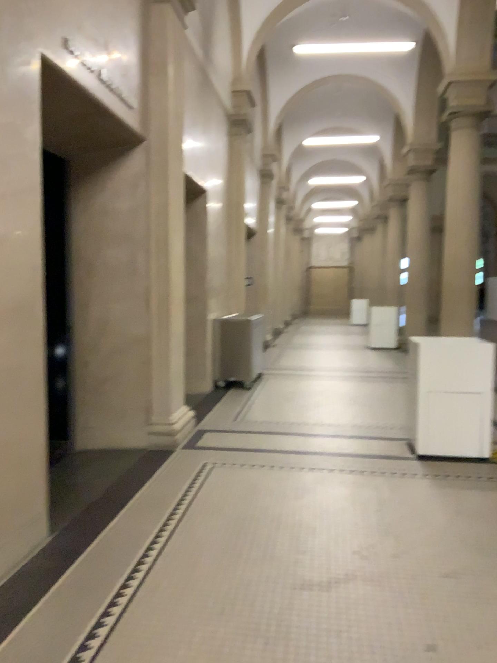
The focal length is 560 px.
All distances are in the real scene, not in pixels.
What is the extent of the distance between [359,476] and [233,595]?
196 centimetres

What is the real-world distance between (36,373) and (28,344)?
0.18 m

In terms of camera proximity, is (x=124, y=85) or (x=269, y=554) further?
(x=124, y=85)

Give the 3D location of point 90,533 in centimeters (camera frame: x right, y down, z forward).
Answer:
(-95, 121, 332)

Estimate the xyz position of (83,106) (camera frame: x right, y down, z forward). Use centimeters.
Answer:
(-114, -153, 382)

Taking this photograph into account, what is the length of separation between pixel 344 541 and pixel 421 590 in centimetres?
59

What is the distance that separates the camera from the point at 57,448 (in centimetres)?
480

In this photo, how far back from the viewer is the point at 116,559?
3.00 m

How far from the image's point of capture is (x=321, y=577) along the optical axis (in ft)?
9.23

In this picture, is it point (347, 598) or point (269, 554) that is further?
point (269, 554)

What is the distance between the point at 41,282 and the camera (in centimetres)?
312

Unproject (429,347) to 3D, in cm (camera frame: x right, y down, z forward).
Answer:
(146, 14, 450)

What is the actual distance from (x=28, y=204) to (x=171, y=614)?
2.14 m

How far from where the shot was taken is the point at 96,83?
12.3 feet

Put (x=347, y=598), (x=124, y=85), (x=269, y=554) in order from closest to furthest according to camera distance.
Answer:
1. (x=347, y=598)
2. (x=269, y=554)
3. (x=124, y=85)

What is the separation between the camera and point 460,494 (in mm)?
3977

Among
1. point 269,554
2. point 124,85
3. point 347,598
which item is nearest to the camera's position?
point 347,598

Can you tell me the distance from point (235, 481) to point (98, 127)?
288cm

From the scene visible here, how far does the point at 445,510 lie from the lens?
3693 millimetres

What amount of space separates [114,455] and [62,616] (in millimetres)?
2420

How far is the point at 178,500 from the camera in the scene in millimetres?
3832

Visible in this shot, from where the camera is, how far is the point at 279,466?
4578mm
